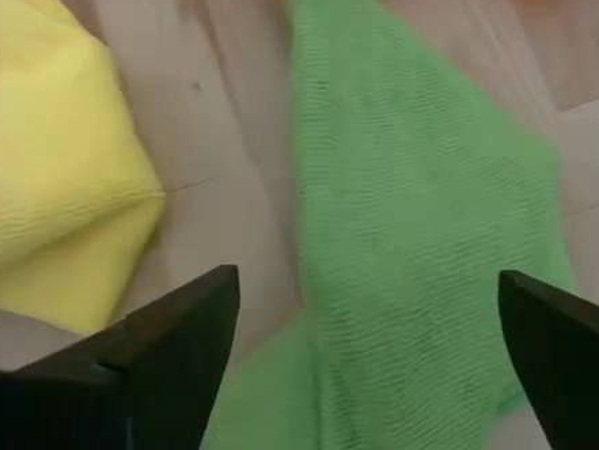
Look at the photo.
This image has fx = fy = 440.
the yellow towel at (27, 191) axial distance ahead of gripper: 0.031 m
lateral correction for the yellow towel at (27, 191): left
